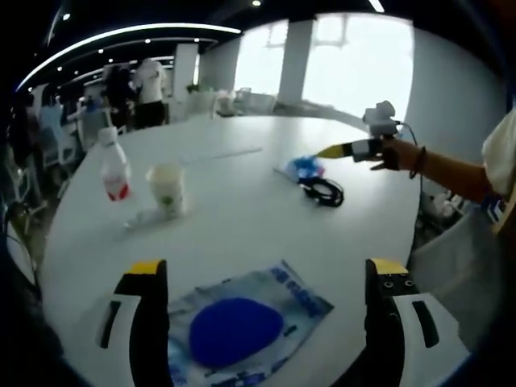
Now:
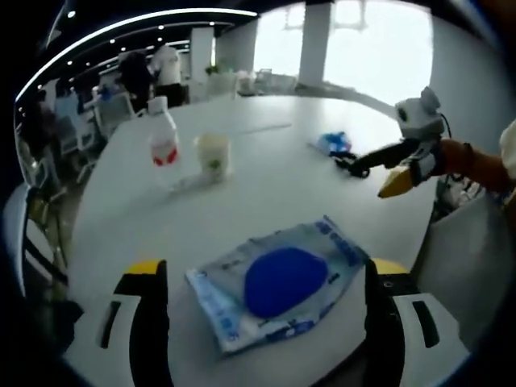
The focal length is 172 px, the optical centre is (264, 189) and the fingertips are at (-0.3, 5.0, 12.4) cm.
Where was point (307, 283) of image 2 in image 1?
[259, 336]
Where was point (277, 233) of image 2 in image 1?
[225, 282]
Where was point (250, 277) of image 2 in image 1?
[195, 328]
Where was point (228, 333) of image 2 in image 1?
[177, 378]
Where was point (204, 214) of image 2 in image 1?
[156, 254]
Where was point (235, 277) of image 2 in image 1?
[180, 326]
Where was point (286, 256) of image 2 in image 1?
[235, 307]
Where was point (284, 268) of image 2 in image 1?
[232, 320]
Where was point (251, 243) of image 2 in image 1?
[197, 292]
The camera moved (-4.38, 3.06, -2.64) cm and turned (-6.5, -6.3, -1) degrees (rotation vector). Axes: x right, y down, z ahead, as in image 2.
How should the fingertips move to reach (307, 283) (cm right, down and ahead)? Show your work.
Same point in image 1: (259, 336)
Lens distortion: too large to triangulate
Depth by eye: about 17.6 cm
Right of the camera: about 5.0 cm
Down from the camera: about 11.1 cm
From the fingertips = (right, down, depth) - fingertips = (5.0, 11.1, 17.6) - (-0.3, 5.0, 12.4) = (5.3, 6.1, 5.2) cm
Between the fingers? no
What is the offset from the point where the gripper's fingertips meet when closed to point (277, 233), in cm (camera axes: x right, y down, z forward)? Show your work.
Same point in image 1: (225, 282)
Lens distortion: too large to triangulate
Depth by eye: about 22.1 cm
Right of the camera = (x - centre x) * depth / focal length = (277 - 264) * 22.1 / 172 = 1.7 cm
Down from the camera = (y - centre y) * depth / focal length = (233 - 189) * 22.1 / 172 = 5.7 cm
From the fingertips = (right, down, depth) - fingertips = (1.7, 5.7, 22.1) - (-0.3, 5.0, 12.4) = (2.0, 0.7, 9.7) cm
Between the fingers? no
